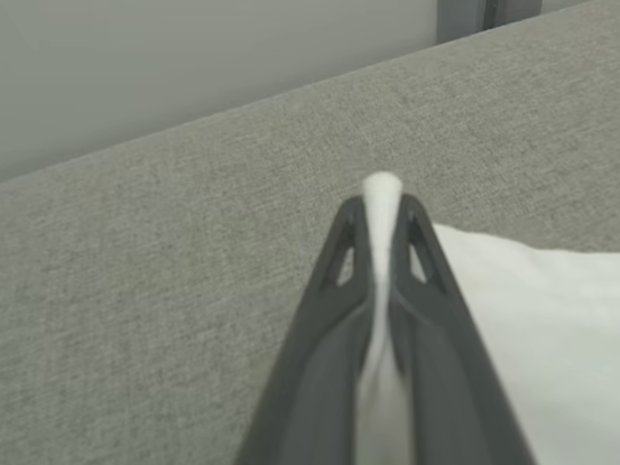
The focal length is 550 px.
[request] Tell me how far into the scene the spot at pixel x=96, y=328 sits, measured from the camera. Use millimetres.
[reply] 150 millimetres
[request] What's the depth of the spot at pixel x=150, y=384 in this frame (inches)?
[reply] 5.4 inches
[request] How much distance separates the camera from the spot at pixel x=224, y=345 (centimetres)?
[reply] 13.9 centimetres
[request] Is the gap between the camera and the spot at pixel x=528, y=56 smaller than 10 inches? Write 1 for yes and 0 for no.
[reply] 1
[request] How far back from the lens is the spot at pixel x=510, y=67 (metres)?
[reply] 0.180 metres
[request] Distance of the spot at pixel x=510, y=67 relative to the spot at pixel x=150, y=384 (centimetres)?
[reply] 14.7 centimetres
